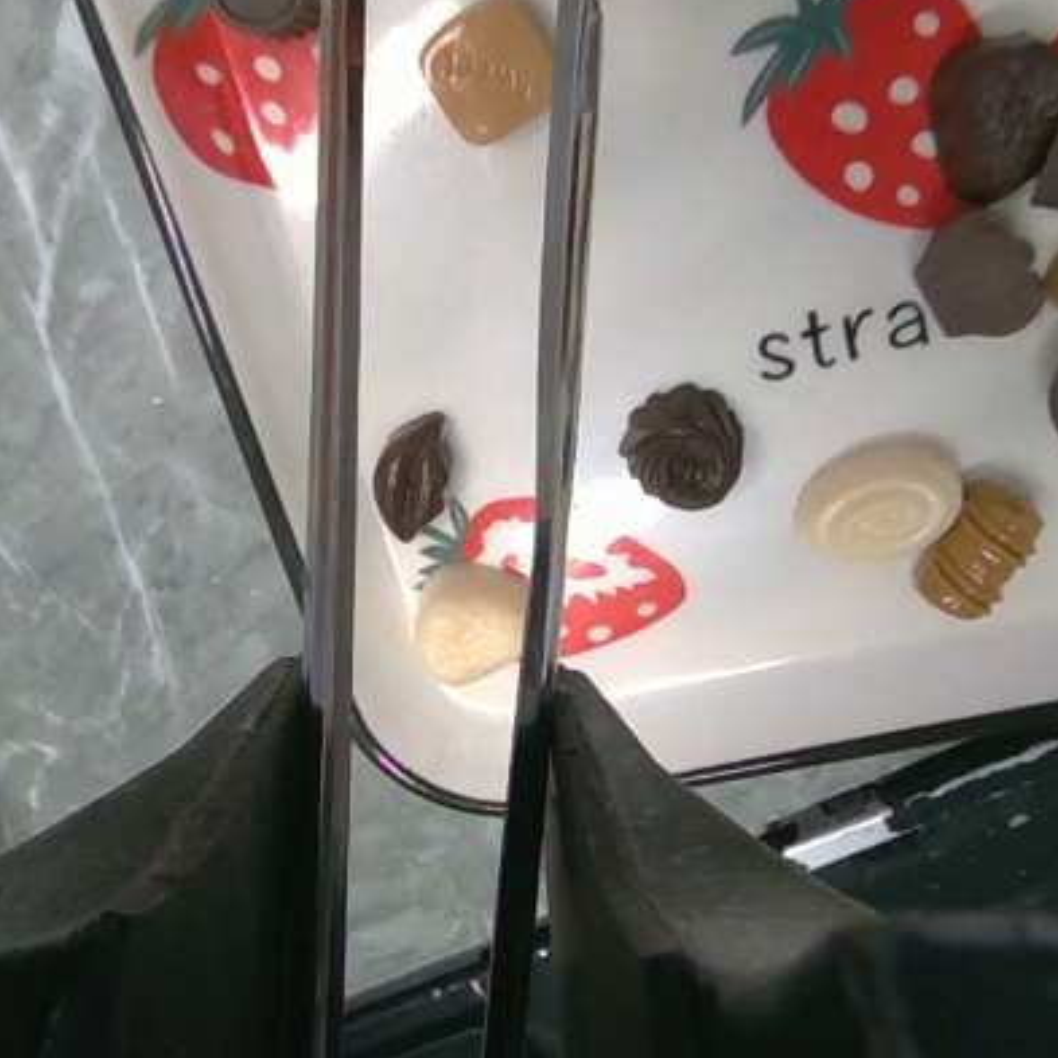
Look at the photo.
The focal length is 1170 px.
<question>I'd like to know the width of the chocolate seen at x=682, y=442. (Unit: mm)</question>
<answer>28mm</answer>
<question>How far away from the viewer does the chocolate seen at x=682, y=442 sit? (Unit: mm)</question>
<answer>265mm</answer>
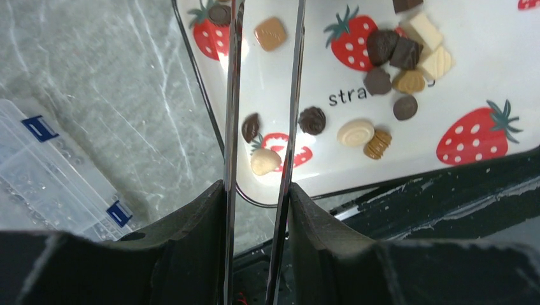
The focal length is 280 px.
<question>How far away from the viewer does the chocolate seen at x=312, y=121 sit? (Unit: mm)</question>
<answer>285mm</answer>
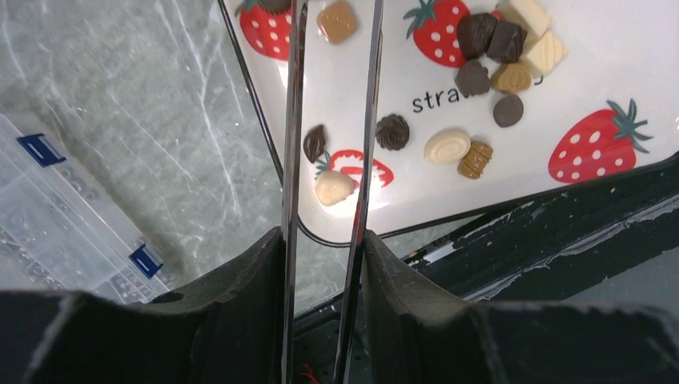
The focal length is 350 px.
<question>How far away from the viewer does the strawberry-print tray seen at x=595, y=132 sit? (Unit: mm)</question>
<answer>292mm</answer>
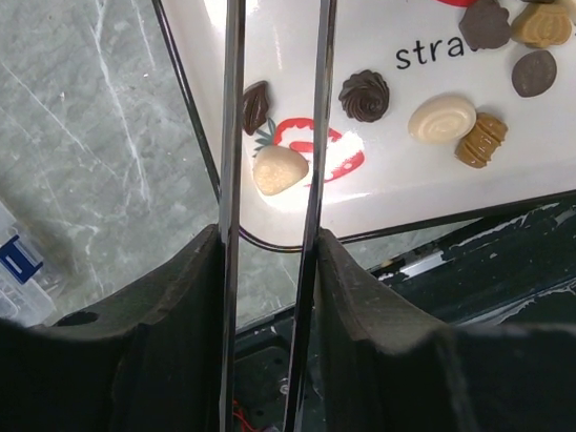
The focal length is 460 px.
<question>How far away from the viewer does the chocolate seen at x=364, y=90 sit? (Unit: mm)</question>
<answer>252mm</answer>
